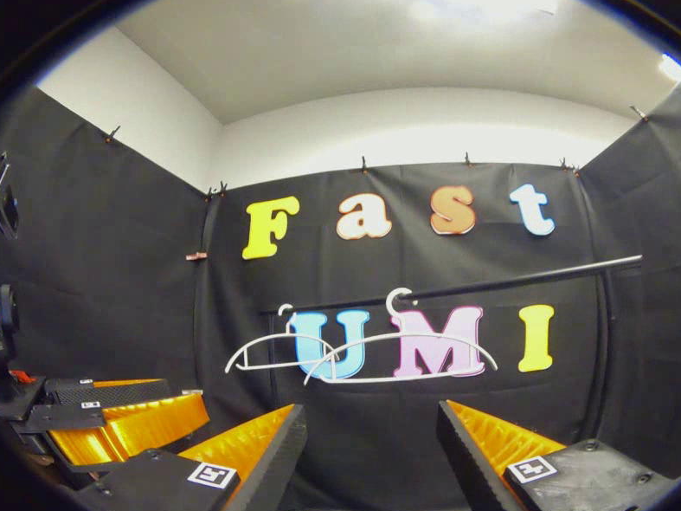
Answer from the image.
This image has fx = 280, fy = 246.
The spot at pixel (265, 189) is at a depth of 133.9 cm.
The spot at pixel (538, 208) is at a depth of 102.1 cm.
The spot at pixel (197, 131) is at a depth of 193.1 cm.
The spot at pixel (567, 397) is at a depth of 67.2 cm.
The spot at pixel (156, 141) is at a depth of 155.4 cm.
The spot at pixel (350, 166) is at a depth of 133.8 cm.
